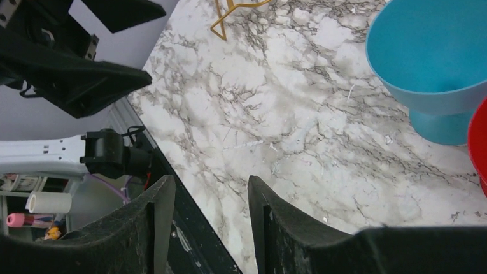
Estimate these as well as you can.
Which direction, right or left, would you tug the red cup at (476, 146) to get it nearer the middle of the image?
left
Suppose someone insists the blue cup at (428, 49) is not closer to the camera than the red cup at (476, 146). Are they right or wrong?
right
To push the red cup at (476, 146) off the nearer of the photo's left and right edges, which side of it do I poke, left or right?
left
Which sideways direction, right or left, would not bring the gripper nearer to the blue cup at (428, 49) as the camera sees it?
left
